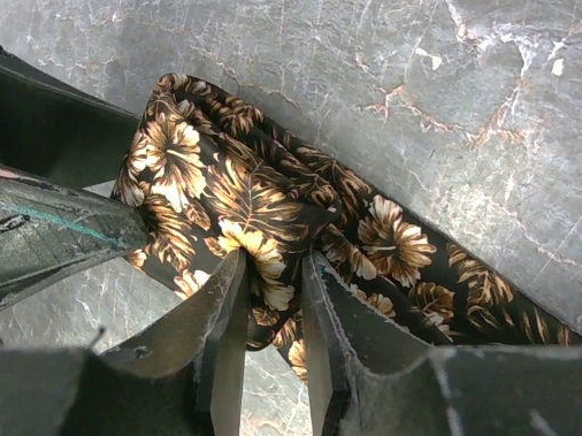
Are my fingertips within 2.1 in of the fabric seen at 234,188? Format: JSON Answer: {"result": true}
